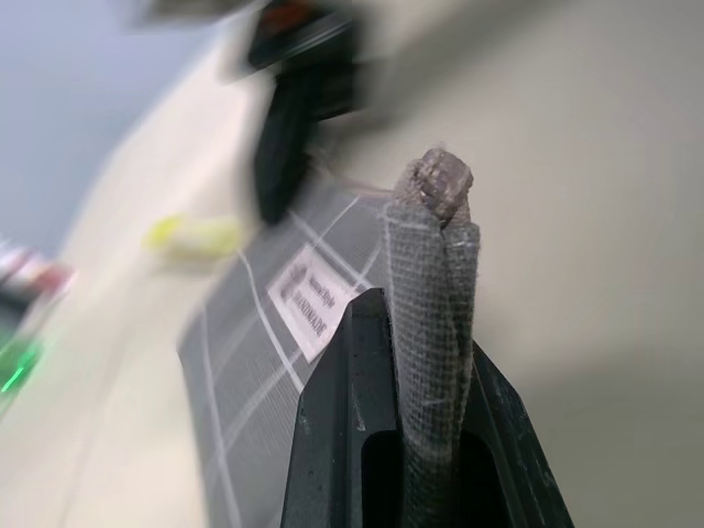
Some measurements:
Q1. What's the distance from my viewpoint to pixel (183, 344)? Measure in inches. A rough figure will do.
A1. roughly 9 in

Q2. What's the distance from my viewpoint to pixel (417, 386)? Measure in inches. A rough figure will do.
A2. roughly 2 in

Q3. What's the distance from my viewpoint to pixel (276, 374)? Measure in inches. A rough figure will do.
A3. roughly 6 in

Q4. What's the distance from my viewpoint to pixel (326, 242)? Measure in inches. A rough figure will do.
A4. roughly 7 in

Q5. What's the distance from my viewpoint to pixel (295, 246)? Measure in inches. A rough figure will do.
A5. roughly 7 in

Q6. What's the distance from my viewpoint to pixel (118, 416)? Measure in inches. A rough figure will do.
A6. roughly 11 in

